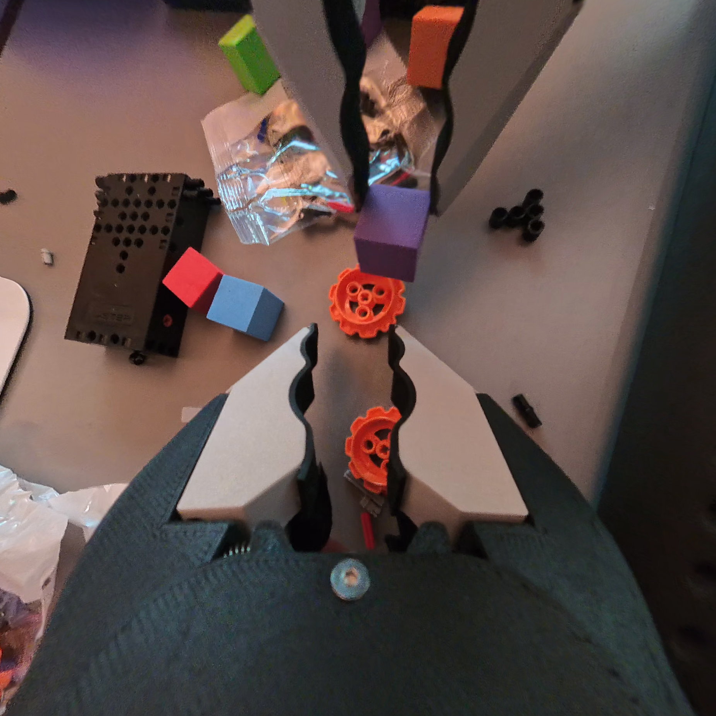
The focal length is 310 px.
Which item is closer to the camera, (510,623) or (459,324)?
(510,623)

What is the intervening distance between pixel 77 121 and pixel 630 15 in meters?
0.36

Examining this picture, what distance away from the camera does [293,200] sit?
170mm

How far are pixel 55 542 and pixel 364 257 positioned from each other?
0.21m

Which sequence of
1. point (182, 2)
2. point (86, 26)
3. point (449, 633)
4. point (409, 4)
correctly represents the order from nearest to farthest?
point (449, 633) < point (409, 4) < point (182, 2) < point (86, 26)

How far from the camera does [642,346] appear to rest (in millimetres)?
138

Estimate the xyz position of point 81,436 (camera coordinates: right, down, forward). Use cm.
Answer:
(-17.7, 5.0, 19.5)

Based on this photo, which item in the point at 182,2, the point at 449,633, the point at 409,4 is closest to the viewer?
the point at 449,633

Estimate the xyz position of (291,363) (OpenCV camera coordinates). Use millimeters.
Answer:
(-23, 2, 106)

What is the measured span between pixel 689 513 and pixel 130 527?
174 mm

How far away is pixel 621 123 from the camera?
0.528ft

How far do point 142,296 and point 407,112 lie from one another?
181 millimetres

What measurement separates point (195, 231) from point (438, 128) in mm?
155

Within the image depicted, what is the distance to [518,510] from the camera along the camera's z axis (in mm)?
63

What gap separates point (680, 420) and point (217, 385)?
215 mm

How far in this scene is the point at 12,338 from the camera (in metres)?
0.21

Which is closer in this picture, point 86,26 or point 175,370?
point 175,370

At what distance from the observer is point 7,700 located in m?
0.17

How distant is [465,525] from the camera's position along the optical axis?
6.2 cm

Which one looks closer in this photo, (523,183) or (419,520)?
(419,520)

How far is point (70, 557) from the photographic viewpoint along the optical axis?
0.18 meters

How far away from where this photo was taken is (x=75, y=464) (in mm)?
192

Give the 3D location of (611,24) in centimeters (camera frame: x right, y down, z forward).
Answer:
(13.3, -17.6, 16.9)
